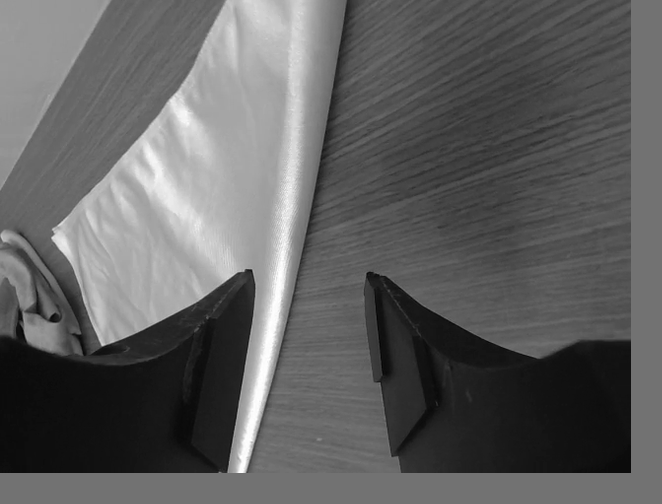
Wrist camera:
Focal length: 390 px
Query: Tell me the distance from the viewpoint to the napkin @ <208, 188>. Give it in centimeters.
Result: 24.1
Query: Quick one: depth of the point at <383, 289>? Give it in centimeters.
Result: 12.5
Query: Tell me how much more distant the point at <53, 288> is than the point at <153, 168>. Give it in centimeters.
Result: 21.0
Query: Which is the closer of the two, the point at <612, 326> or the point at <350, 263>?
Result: point at <612, 326>
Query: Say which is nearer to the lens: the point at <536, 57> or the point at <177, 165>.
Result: point at <536, 57>
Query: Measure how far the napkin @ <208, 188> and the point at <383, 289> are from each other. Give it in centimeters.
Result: 15.4
